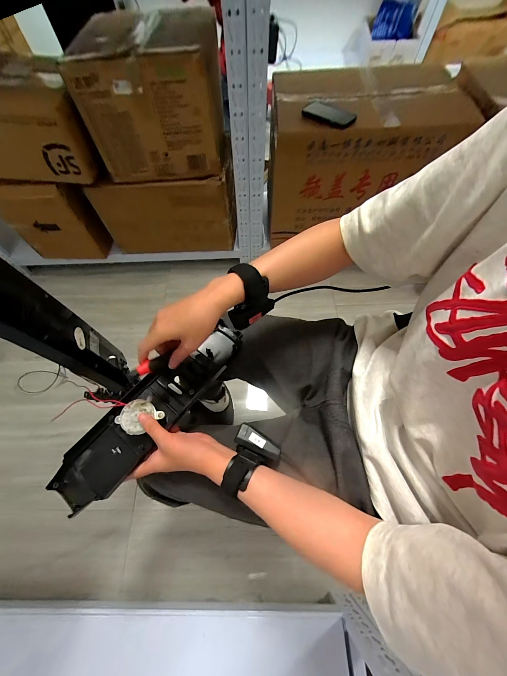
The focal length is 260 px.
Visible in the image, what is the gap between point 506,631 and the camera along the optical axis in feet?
0.54

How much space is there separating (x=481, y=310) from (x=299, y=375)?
27.9 centimetres

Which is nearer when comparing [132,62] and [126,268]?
[132,62]

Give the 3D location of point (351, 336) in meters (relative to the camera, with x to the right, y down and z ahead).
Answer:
(0.178, -0.001, 0.483)

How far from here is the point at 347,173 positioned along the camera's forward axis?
0.88 m

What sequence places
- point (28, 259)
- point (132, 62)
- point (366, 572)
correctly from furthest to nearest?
point (28, 259) → point (132, 62) → point (366, 572)

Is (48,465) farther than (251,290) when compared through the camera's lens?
Yes

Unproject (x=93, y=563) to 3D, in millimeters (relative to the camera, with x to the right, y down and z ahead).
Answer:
(-526, 743, 797)

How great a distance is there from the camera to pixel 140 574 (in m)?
0.77

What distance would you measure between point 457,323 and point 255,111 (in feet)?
2.53

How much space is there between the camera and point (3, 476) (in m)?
0.90

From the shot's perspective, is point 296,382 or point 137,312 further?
point 137,312

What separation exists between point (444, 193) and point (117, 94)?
0.89 m

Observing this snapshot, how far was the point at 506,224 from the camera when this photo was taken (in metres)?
0.24

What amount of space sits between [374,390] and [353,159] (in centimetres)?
79.2

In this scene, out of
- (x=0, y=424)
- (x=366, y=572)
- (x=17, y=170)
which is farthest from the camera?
(x=0, y=424)

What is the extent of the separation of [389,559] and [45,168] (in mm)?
1230

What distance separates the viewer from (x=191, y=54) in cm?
63.2

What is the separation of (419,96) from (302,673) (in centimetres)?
163.7

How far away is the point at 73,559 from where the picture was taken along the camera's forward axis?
0.79 m

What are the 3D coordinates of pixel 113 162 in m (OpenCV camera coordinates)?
(-0.459, -0.570, 0.844)

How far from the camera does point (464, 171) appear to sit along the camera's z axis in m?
0.26

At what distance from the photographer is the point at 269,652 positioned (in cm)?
60.8
